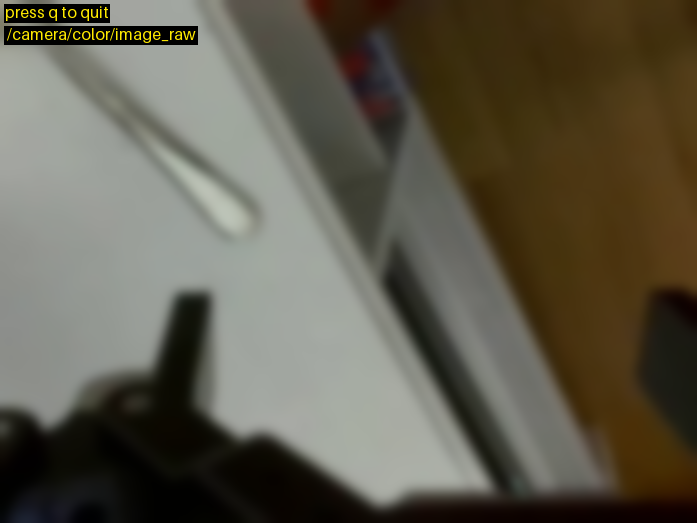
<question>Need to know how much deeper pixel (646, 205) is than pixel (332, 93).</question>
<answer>66.6 cm</answer>
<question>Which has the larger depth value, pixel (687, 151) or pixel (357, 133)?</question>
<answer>pixel (687, 151)</answer>
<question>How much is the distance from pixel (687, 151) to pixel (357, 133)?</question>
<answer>74.4 cm</answer>
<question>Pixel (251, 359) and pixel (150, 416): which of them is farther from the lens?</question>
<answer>pixel (251, 359)</answer>
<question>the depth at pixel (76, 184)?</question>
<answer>37.7 cm</answer>
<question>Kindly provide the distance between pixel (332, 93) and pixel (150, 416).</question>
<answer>36.8 cm</answer>
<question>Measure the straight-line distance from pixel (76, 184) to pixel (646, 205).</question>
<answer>91.9 cm</answer>
